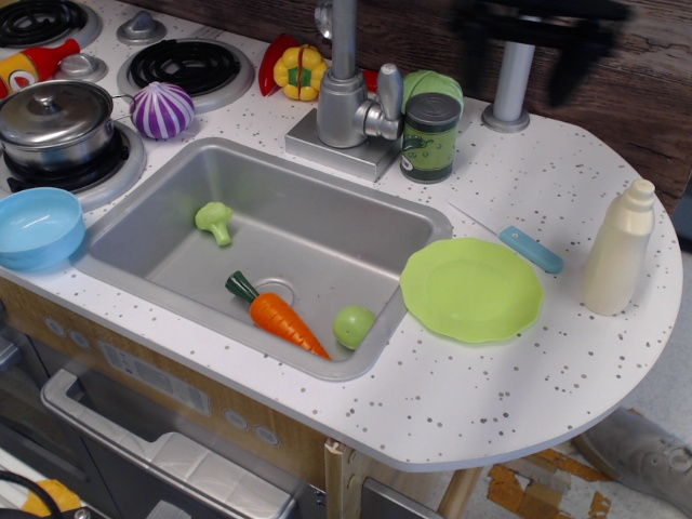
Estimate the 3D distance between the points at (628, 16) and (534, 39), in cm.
5.2
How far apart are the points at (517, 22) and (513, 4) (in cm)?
2.1
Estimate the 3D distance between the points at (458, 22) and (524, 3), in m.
0.039
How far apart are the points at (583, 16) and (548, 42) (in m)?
0.026
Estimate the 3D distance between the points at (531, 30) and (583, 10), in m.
0.030
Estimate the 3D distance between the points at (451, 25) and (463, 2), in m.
0.015
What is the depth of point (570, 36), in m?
0.385
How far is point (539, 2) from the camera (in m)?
0.364
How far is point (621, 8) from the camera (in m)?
0.375
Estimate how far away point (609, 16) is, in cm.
36.9
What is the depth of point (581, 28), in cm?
39.0
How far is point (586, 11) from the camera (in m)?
0.369
